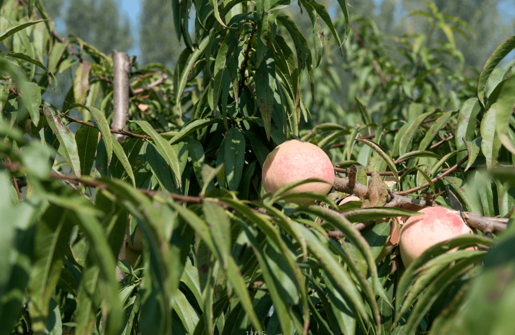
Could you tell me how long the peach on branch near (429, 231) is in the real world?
Around 0.064 m long.
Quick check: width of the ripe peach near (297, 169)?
My estimate is 0.076 m.
